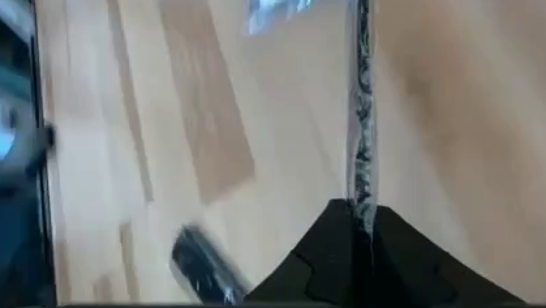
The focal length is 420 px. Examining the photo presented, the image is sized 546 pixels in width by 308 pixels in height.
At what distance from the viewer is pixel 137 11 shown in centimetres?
33.5

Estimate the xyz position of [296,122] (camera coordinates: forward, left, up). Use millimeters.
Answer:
(213, -12, 16)

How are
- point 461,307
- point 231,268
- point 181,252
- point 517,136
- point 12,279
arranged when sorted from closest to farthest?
point 461,307 → point 517,136 → point 231,268 → point 181,252 → point 12,279

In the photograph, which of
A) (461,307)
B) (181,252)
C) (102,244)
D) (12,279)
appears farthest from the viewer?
(12,279)

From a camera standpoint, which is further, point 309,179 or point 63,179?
point 63,179

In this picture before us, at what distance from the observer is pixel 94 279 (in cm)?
31.9

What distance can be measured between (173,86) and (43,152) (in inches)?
7.35

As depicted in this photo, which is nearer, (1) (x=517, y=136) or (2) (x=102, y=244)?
(1) (x=517, y=136)

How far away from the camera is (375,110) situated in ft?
0.601

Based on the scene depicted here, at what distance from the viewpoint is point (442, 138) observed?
16.1 cm

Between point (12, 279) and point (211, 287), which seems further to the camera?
point (12, 279)

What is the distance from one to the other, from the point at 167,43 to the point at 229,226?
0.142 meters

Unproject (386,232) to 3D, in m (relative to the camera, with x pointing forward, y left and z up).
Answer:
(0.082, -0.023, -0.016)

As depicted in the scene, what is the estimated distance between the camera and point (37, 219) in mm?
396

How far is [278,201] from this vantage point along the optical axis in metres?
0.214

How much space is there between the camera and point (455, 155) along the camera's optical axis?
157 millimetres

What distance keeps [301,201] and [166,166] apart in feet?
0.373

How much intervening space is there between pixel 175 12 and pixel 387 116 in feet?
0.615

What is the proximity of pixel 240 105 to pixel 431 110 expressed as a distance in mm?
113

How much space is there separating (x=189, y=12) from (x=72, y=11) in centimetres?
18.8

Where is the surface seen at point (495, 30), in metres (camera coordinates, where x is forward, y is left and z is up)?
(0.152, -0.085, 0.047)

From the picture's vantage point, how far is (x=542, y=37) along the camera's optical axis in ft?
0.462

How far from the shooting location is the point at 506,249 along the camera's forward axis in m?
0.141
